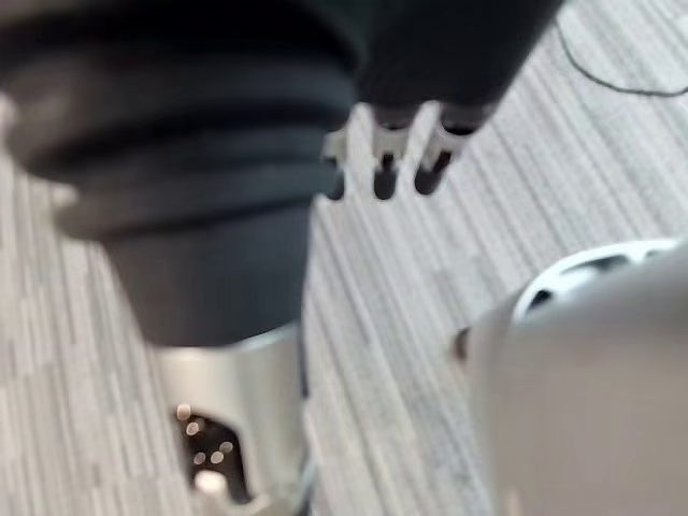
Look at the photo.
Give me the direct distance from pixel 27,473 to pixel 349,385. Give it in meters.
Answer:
1.14 meters.
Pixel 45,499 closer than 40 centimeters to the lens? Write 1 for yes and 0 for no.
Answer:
0
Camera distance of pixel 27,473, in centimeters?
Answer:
97 centimeters.
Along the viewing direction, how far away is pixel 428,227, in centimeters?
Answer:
59 centimeters.
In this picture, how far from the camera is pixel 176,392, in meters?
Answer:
0.11 meters.
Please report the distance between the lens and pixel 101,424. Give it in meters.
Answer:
0.86 meters.
